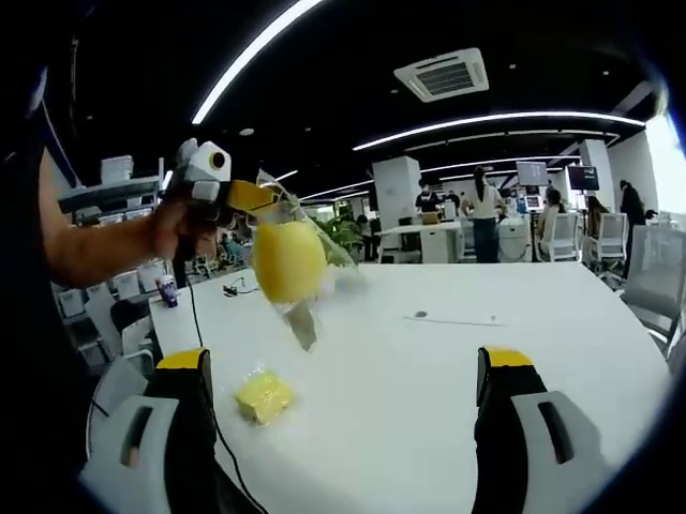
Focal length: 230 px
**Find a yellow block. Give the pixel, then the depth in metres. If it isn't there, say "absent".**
(287,260), 0.18 m

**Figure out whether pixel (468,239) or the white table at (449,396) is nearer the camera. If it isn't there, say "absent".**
The white table at (449,396).

